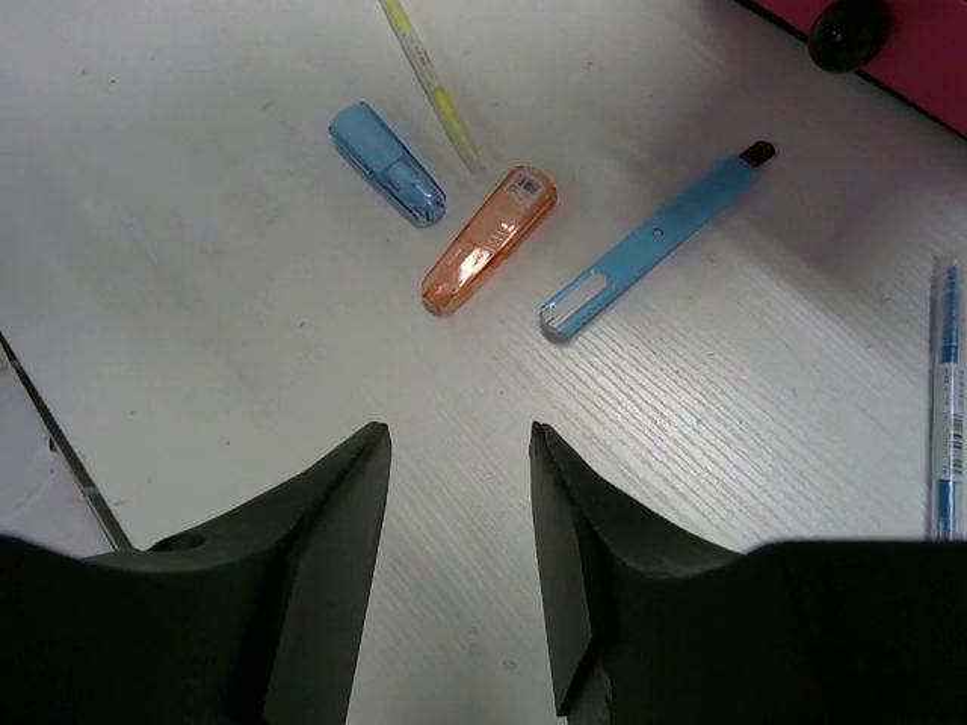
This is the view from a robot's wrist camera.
Distance from the claw tips to the pink drawer at (922, 61) is estimated at ten inches.
